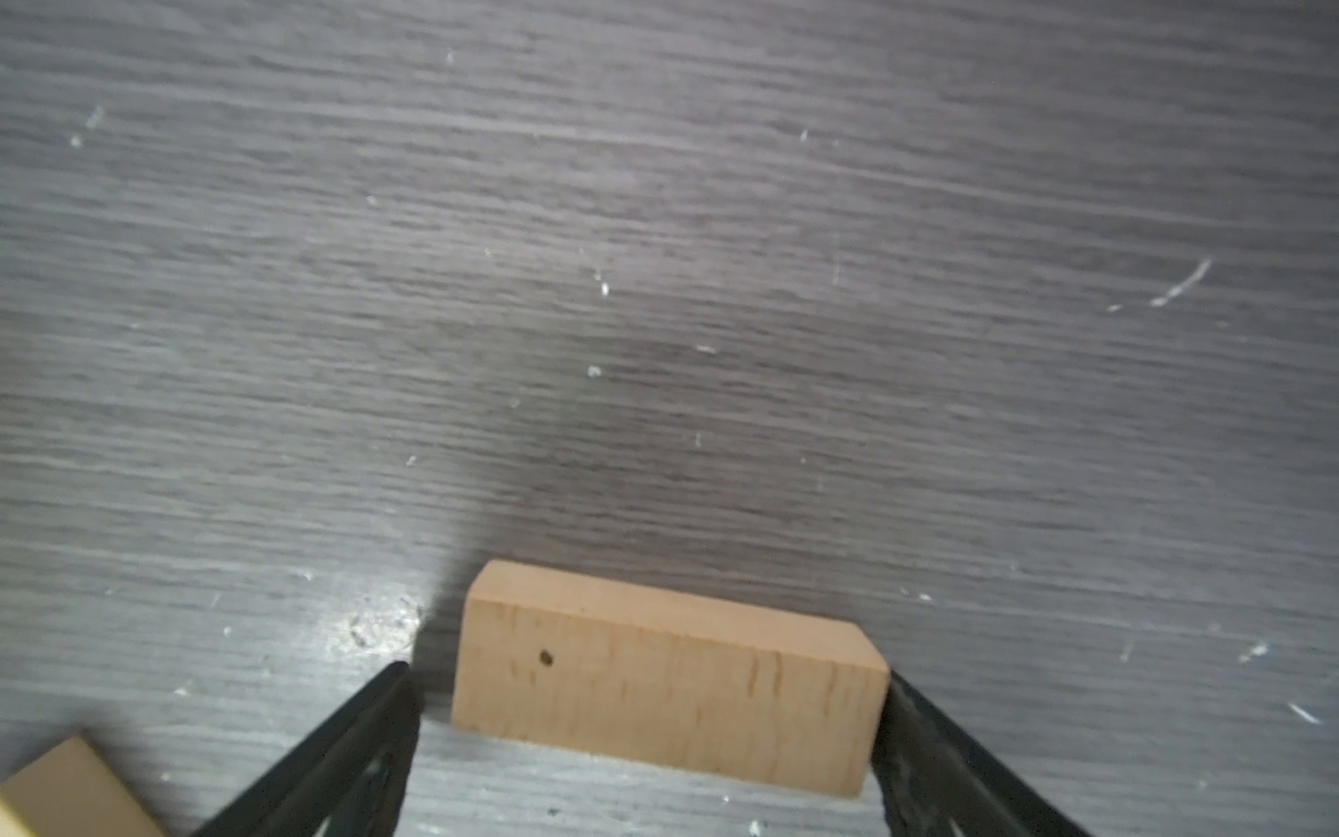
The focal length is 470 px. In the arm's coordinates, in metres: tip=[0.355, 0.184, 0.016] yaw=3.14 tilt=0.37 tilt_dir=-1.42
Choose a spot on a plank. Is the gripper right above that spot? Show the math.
Plank: pixel (674, 695)
Where the gripper would land: (638, 688)
Error right in the picture ≈ 0.007 m
Error up in the picture ≈ 0.007 m
Picture right, in the arm's axes = (cos(yaw), sin(yaw)) = (cos(3.14), sin(3.14)) = (-1.000, 0.002)
Picture up, in the arm's axes = (-sin(yaw), cos(yaw)) = (-0.002, -1.000)
Move = error right * picture right + error up * picture up = 0.007 * (-1.000, 0.002) + 0.007 * (-0.002, -1.000) = (-0.007, -0.007) m
New position = tip + move = (0.355, 0.184) + (-0.007, -0.007) = (0.348, 0.177) m
Distance to move = sqrt((-0.007)^2 + (-0.007)^2) = 0.010 m
Lined up (within 0.02 m)? 0.010 < 0.02, so yes
